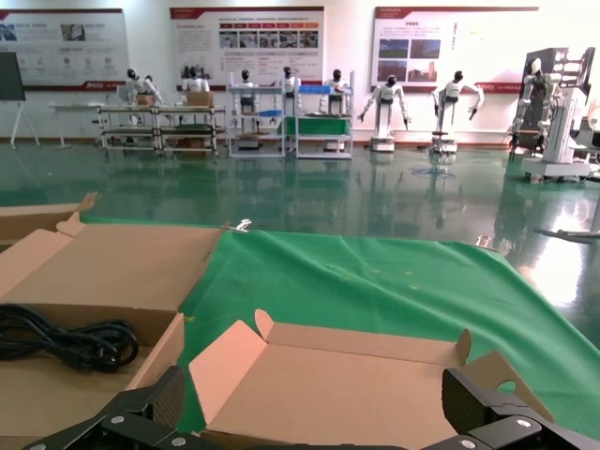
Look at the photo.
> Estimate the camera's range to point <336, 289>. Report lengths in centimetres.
59.6 centimetres
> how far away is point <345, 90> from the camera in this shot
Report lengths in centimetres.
500.7 centimetres
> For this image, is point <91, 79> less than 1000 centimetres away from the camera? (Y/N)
Y
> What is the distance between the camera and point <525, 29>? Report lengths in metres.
5.252 metres
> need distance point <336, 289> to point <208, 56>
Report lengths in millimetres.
6249 millimetres
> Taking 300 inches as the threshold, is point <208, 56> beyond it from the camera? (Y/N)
N
